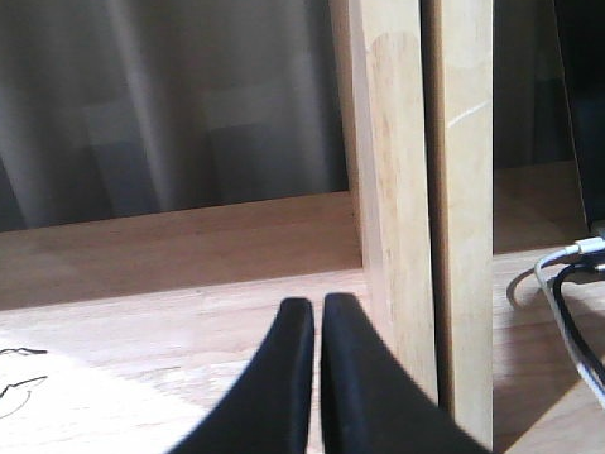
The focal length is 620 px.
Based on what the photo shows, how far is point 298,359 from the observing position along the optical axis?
93mm

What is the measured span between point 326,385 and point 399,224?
0.130 meters

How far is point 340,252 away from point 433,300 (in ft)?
0.755

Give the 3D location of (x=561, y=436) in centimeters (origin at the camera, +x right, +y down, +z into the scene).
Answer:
(12.3, 9.9, 30.3)

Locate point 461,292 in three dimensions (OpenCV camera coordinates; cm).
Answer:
(5.9, 2.4, 23.4)

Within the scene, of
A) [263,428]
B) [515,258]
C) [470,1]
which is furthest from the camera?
[515,258]

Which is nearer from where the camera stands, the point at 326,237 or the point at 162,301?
the point at 162,301

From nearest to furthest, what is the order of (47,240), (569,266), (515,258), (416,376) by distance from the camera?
(416,376) → (569,266) → (515,258) → (47,240)

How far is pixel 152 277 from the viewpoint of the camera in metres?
0.479

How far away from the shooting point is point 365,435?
73 millimetres

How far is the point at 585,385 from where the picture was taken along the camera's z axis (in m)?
0.327

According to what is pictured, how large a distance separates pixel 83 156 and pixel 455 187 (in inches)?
18.89

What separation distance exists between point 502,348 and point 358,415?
0.304 meters

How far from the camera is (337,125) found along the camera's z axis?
0.589 metres

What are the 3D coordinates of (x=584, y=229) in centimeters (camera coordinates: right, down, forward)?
(20.4, 0.2, 45.1)

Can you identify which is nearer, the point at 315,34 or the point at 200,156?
the point at 315,34

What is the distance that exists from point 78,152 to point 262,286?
27.2 centimetres

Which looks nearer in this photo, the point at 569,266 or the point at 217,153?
the point at 569,266

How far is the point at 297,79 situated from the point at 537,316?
1.032 feet

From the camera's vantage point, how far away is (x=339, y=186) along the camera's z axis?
61.1cm

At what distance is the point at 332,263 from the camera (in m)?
0.458

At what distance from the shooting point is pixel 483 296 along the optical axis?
23.6 centimetres

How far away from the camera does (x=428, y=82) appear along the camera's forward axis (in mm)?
206
